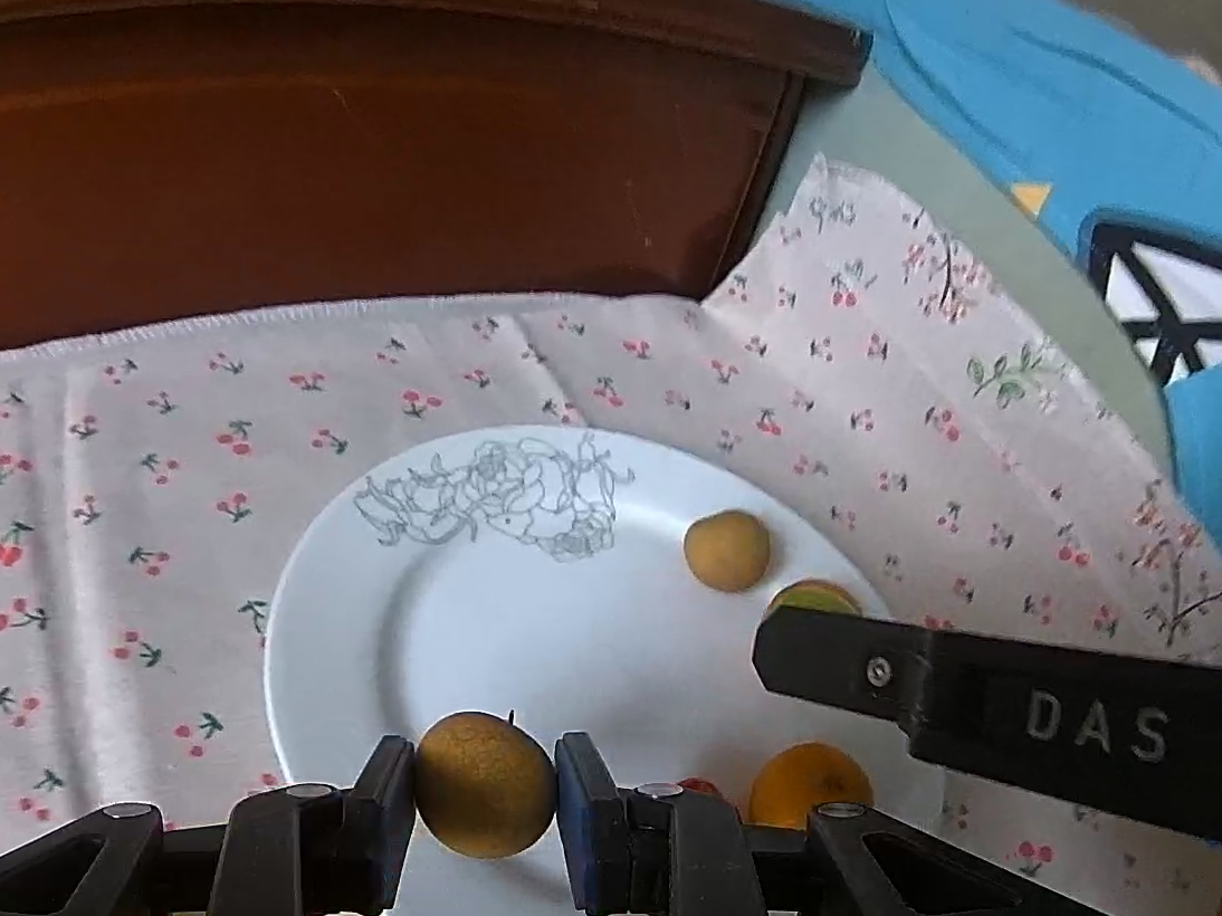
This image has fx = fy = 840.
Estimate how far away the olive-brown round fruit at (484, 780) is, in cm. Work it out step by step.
Physical size ≈ 2.5 cm
Edge pixels: (484, 713), (484, 858)
Size in the image = 858 - 713 = 145 px
Distance from the camera = focal length * physical size / size in the image = 840 * 2.5 / 145 = 14.5 cm
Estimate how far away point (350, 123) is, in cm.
27.6
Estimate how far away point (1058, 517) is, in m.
0.275
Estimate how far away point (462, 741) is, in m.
0.138
